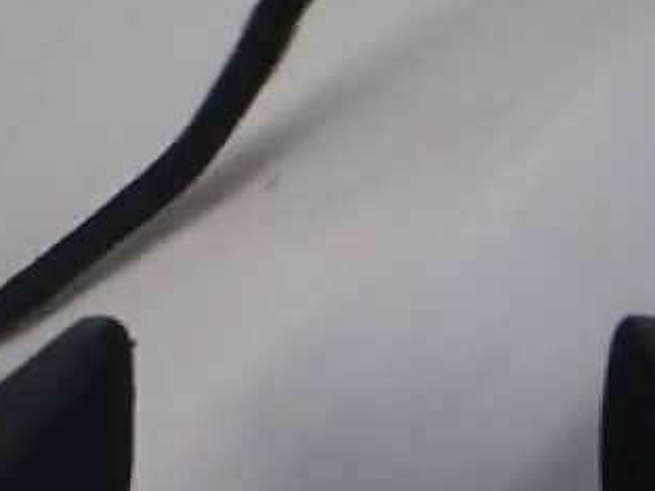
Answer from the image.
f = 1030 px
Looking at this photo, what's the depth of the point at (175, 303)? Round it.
0.19 metres.
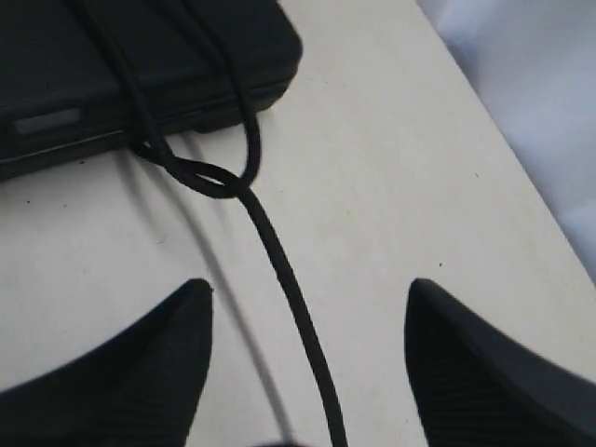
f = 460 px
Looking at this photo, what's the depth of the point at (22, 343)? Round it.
0.20 metres.
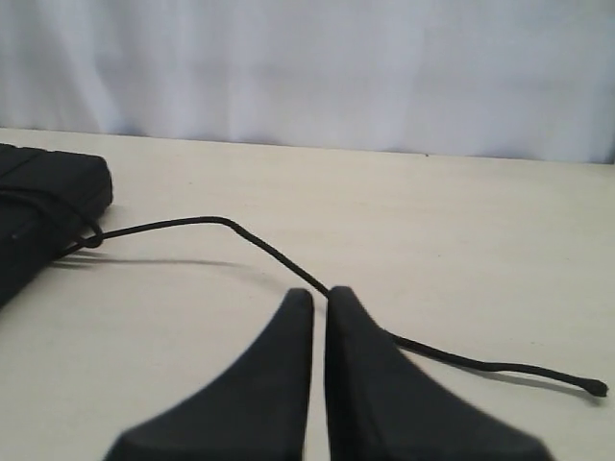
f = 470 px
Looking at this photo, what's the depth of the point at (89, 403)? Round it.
0.33 metres.
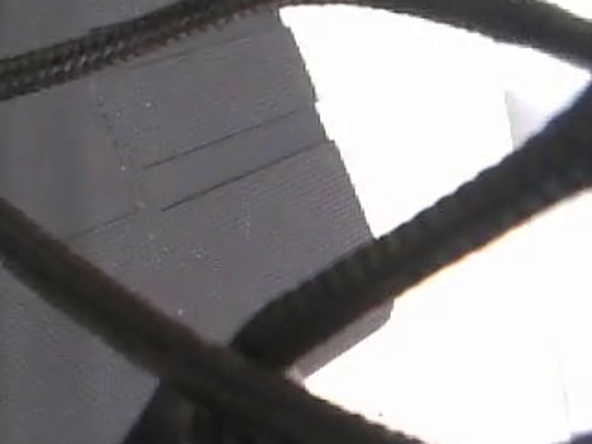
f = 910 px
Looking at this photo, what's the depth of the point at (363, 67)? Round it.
0.45 metres.
